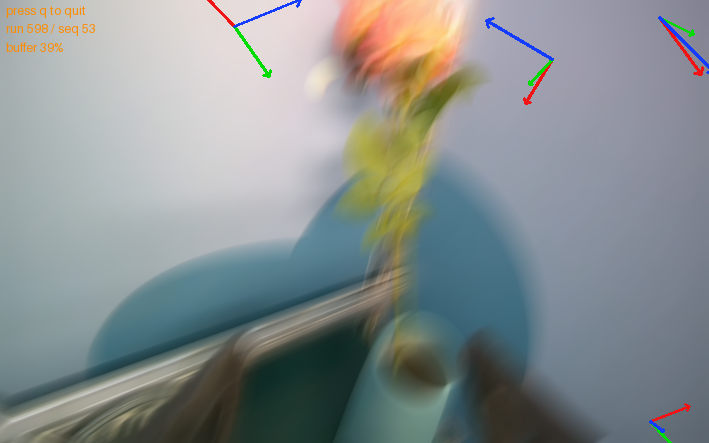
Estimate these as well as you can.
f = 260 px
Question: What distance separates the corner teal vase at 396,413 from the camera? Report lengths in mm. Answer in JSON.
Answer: {"answer_mm": 217}

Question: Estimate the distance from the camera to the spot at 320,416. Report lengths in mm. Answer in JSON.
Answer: {"answer_mm": 379}

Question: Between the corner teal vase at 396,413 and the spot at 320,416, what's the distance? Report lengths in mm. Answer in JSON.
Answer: {"answer_mm": 217}

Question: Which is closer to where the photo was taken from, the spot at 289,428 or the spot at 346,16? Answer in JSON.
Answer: {"answer": "spot at 346,16"}

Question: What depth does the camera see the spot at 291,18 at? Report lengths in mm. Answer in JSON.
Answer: {"answer_mm": 245}

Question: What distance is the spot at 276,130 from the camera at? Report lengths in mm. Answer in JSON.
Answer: {"answer_mm": 284}

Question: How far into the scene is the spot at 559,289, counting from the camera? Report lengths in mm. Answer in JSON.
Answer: {"answer_mm": 280}

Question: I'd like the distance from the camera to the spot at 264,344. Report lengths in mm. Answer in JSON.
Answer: {"answer_mm": 381}

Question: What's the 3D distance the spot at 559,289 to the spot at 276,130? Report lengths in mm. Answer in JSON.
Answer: {"answer_mm": 349}

